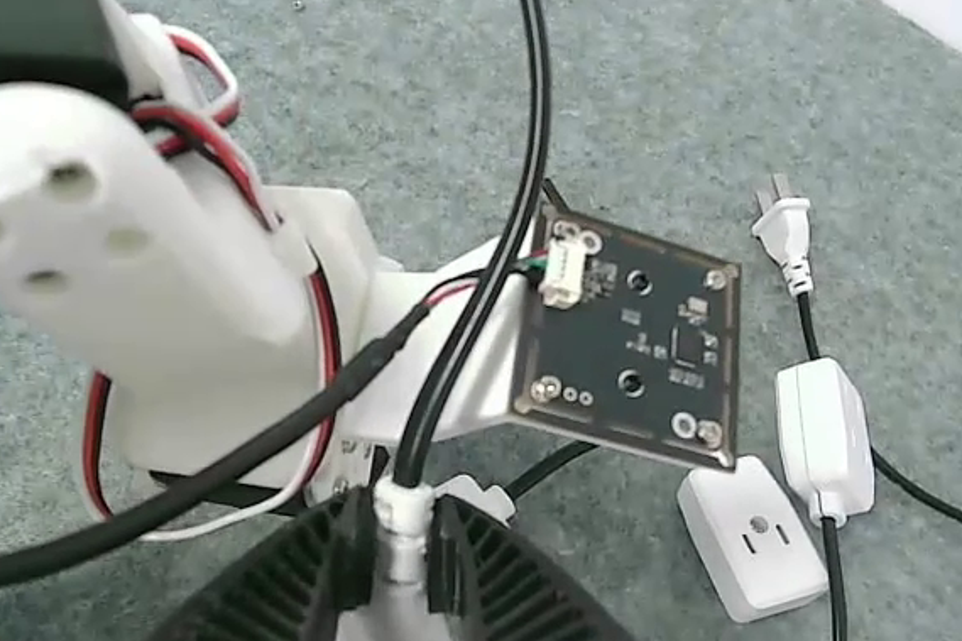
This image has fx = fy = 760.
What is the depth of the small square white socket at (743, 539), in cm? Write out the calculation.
Real span ≈ 3.4 cm
Edges: (702, 560), (796, 514)
Apparent span = √((796 − 702)² + (560 − 514)²) = 105 px
Distance = focal length × real span / apparent span = 760 × 3.4 / 105 = 24.6 cm
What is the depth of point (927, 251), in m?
0.332
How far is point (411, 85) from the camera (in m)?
0.354
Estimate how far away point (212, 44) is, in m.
0.357
